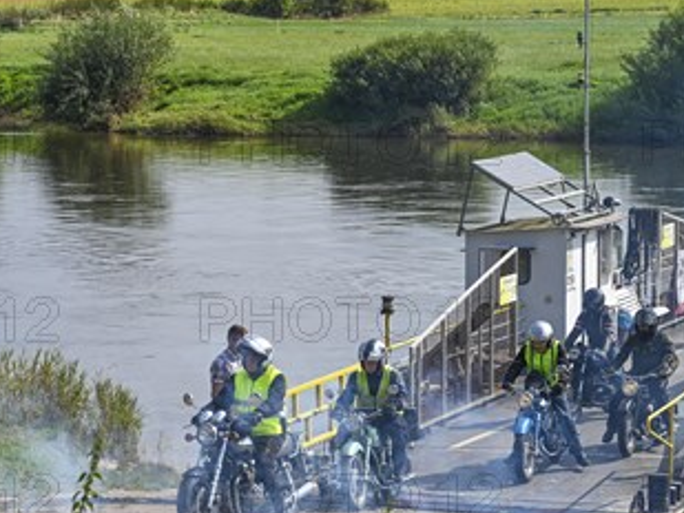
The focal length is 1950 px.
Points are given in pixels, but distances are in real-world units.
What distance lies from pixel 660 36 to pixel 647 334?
178 ft

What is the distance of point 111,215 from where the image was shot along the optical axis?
51569 mm

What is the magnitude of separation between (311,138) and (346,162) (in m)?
9.55

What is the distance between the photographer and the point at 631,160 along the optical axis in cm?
6593

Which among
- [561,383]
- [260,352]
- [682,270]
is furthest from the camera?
[682,270]

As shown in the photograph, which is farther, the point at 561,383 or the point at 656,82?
the point at 656,82

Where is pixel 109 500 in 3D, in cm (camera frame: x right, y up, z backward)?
(-209, -220, -1765)

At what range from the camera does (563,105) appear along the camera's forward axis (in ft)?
241

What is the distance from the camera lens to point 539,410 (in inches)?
759

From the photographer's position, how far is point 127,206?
53589 mm

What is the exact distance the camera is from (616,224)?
84.5 ft

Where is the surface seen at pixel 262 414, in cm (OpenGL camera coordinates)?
(-66, -131, -1627)

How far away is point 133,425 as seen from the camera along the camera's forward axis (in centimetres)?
2279

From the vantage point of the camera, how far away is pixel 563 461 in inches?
784

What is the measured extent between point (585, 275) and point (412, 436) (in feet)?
20.0

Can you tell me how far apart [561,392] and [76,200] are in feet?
122

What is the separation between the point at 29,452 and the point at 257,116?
57063mm

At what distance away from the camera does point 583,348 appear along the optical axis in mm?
22420

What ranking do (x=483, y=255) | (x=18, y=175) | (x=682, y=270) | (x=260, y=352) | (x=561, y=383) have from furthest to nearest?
1. (x=18, y=175)
2. (x=682, y=270)
3. (x=483, y=255)
4. (x=561, y=383)
5. (x=260, y=352)

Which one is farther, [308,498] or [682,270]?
[682,270]

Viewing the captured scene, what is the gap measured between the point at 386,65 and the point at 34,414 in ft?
177

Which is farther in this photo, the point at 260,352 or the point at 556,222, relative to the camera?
the point at 556,222

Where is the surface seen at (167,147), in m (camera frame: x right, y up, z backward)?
(-6.56, 4.12, -73.42)
